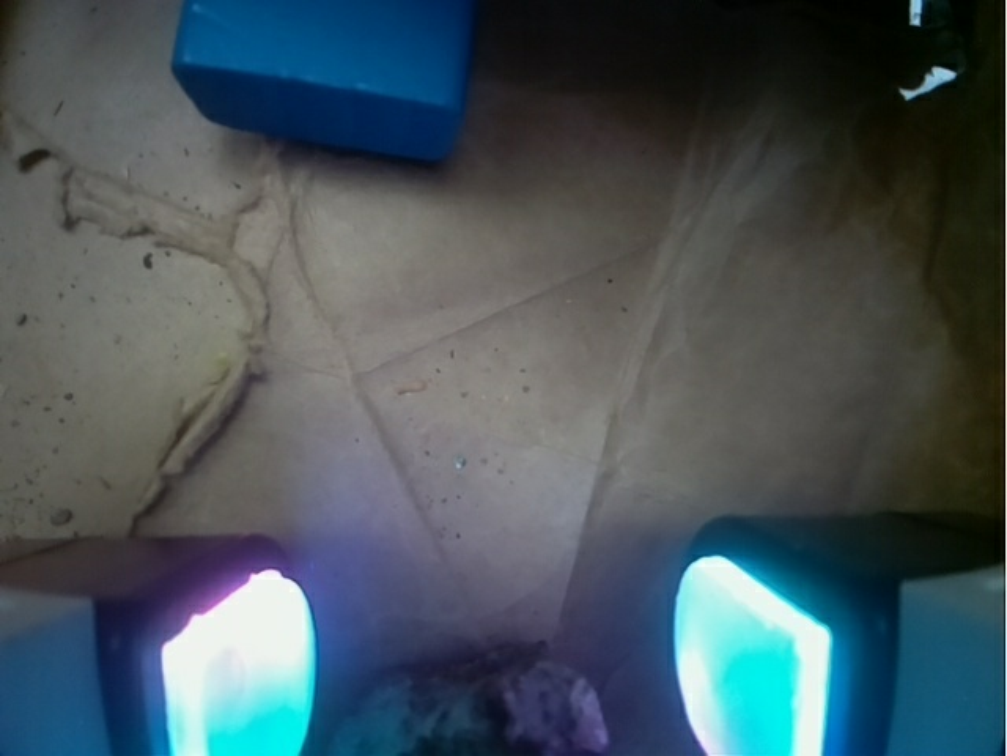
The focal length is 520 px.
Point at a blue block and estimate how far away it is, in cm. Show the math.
Location: (357, 74)
Edges: (178, 80), (466, 80)
Size in the image = 466 − 178 = 288 px
Physical size ≈ 2.9 cm
Depth = focal length × physical size / size in the image = 520 × 2.9 / 288 = 5.2 cm
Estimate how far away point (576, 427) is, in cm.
8.0
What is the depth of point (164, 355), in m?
0.066
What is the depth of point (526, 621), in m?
0.078
